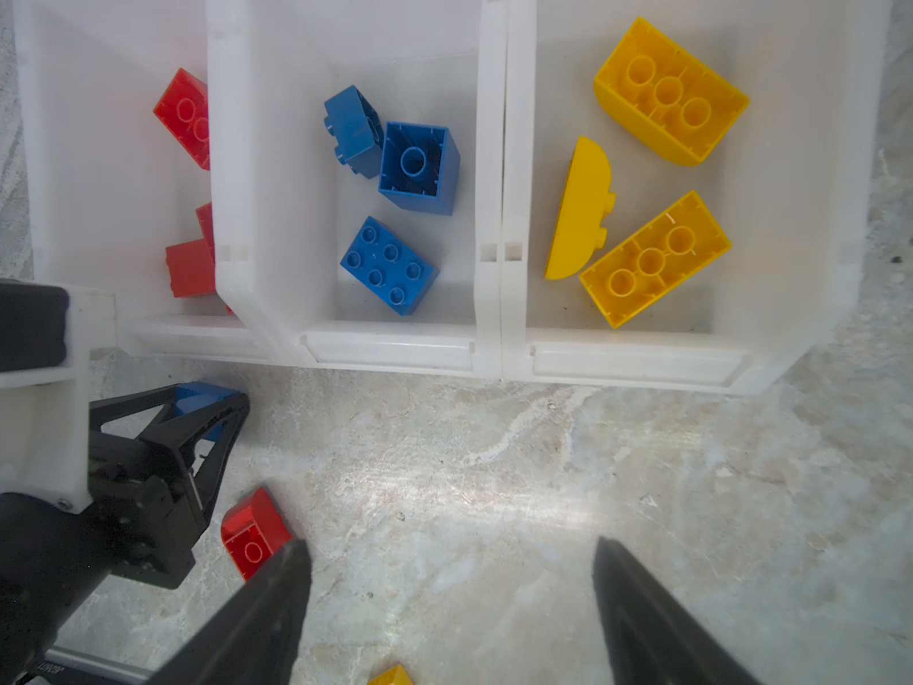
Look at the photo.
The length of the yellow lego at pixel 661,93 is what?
6.5 centimetres.
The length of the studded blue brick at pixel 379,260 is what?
5.1 centimetres.
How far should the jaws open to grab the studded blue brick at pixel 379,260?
3.1 centimetres.
